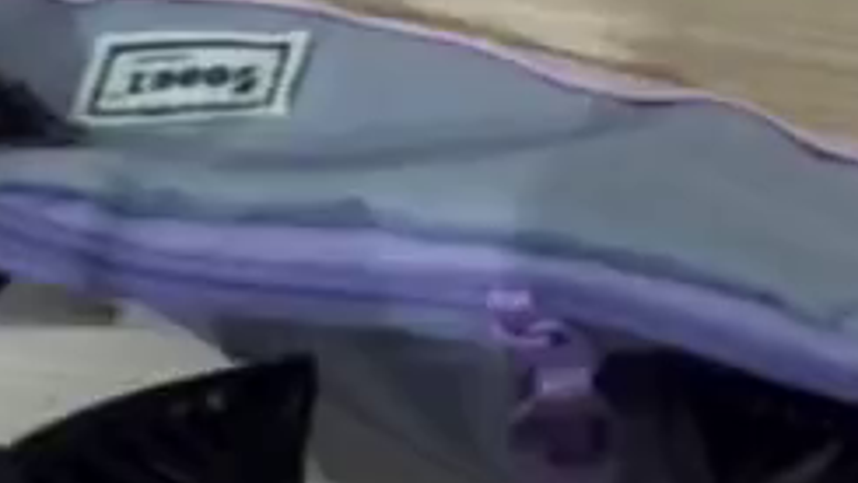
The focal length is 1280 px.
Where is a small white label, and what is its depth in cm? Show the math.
Pixel: (173, 75)
Edges: (85, 77), (299, 77)
Apparent size = 299 - 85 = 214 px
True size ≈ 3.7 cm
Distance from the camera = focal length · true size / apparent size = 1280 · 3.7 / 214 = 22.1 cm
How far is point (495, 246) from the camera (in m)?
0.194
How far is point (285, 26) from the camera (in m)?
0.230
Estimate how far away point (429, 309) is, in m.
0.195
